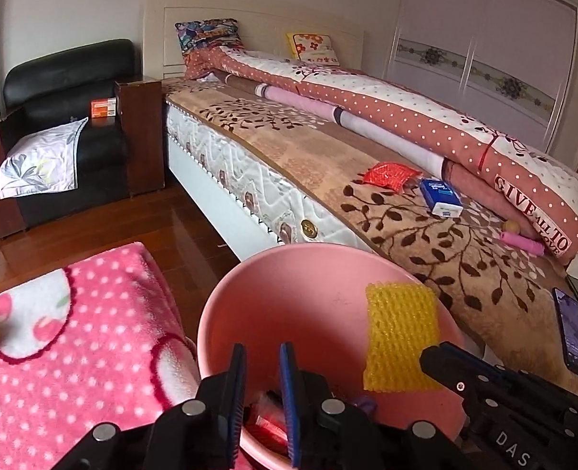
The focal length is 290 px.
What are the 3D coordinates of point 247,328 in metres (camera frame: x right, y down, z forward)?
(-0.039, 0.088, 0.268)

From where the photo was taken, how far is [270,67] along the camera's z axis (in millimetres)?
966

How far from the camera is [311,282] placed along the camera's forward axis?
0.306 metres

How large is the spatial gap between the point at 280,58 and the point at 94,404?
1.807m

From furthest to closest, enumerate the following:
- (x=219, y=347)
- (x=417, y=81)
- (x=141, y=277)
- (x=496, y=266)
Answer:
(x=417, y=81)
(x=496, y=266)
(x=141, y=277)
(x=219, y=347)

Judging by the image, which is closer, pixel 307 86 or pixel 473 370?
pixel 473 370

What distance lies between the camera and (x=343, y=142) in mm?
635

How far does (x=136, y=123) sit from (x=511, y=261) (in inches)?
51.75

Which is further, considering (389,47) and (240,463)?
(389,47)

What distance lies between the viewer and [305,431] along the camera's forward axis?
0.066 m

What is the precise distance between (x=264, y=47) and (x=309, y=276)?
193.9 cm

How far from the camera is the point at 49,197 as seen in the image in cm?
94.8

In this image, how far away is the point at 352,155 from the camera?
0.573 metres

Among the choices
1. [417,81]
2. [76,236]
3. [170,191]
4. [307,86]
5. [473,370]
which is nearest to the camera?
[473,370]

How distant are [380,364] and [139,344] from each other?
176 millimetres

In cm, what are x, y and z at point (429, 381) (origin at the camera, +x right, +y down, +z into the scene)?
(9.2, 8.9, 15.6)

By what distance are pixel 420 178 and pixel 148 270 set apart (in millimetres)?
457

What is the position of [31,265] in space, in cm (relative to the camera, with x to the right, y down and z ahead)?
(-101.3, 7.7, 83.2)

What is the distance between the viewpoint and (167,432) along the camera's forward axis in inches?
2.22

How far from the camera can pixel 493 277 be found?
0.331m

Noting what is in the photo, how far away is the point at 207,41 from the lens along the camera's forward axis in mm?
1395

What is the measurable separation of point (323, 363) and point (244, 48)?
1.741 meters

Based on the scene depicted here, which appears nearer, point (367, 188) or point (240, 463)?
point (240, 463)
